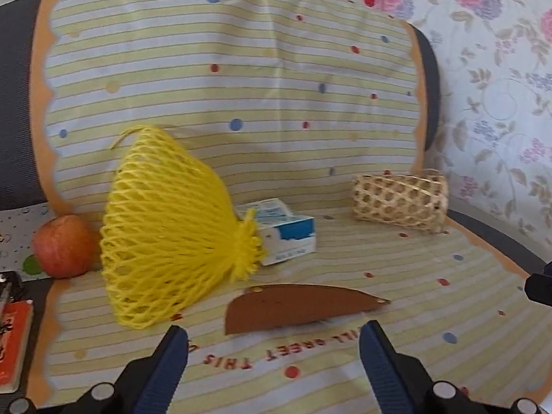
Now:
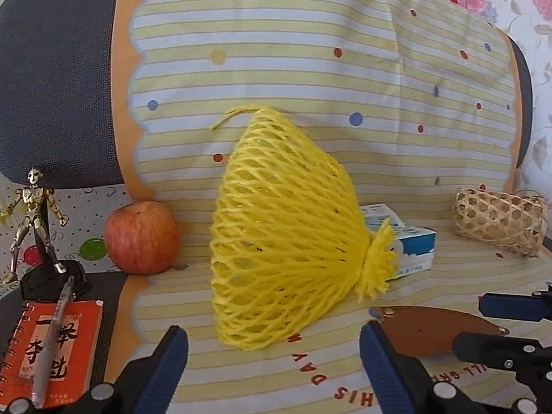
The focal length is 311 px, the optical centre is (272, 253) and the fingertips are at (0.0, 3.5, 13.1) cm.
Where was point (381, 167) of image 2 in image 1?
[269, 164]
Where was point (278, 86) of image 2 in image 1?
[162, 106]
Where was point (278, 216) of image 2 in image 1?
[147, 216]
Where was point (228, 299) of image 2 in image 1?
[115, 286]
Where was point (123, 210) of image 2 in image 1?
[48, 224]
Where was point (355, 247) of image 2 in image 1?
[221, 236]
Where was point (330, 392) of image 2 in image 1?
[200, 358]
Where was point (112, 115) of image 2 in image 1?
[33, 145]
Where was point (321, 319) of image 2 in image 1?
[200, 300]
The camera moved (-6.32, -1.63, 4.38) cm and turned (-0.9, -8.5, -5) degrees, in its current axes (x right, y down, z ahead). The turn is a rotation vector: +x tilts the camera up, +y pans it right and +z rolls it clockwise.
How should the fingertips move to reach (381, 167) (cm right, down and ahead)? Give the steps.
In image 1: (269, 164)
Lens distortion: too large to triangulate
Depth by eye ≈ 32.8 cm
Right of the camera ≈ 12.4 cm
Down from the camera ≈ -9.8 cm
From the fingertips = (right, down, depth) - fingertips = (12.4, -9.8, 32.8) - (0.0, 3.5, 13.1) = (12.4, -13.3, 19.7) cm
Between the fingers? no
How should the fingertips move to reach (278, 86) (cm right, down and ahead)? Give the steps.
In image 1: (162, 106)
Lens distortion: too large to triangulate
Depth by eye ≈ 25.2 cm
Right of the camera ≈ 0.5 cm
Down from the camera ≈ -15.1 cm
From the fingertips = (right, down, depth) - fingertips = (0.5, -15.1, 25.2) - (0.0, 3.5, 13.1) = (0.5, -18.6, 12.1) cm
Between the fingers? no
